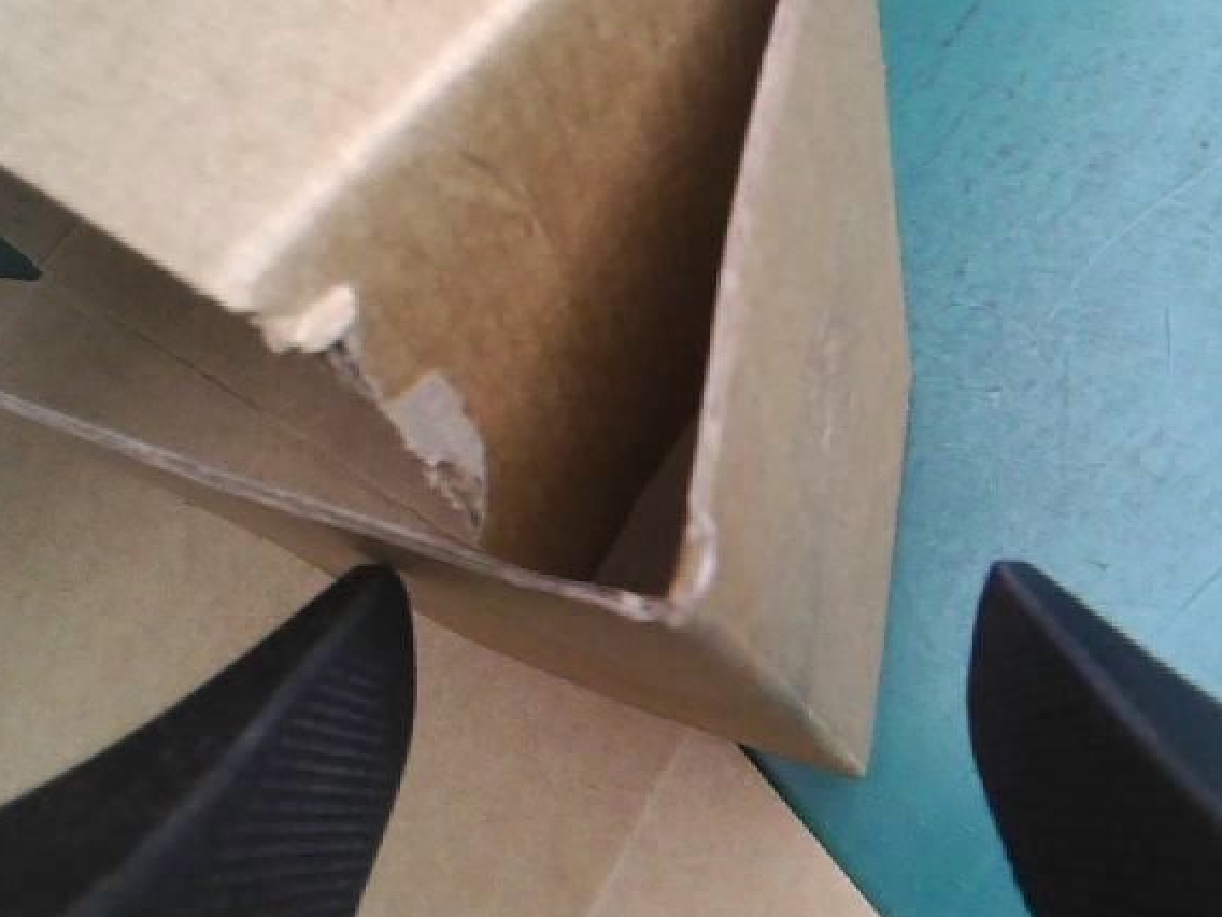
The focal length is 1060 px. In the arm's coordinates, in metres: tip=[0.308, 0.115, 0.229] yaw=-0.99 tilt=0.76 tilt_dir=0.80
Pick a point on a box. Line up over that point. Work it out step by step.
Box: pixel (315, 74)
Going straight down, the gripper lands at: (793, 714)
Gap right in the image ~ -0.017 m
Gap up in the image ~ 0.033 m
Image right, in the arm's axes = (cos(yaw), sin(yaw)) = (cos(-0.99), sin(-0.99)) = (0.549, -0.836)
Image up, in the arm's axes = (-sin(yaw), cos(yaw)) = (0.836, 0.549)
Move = gap right * image right + gap up * image up = -0.017 * (0.549, -0.836) + 0.033 * (0.836, 0.549) = (0.018, 0.032) m
New position = tip + move = (0.308, 0.115) + (0.018, 0.032) = (0.326, 0.147) m
Length of the move = sqrt(0.018**2 + 0.032**2) = 0.037 m
Lined up before the move (within 0.02 m)? 0.037 >= 0.02, so no
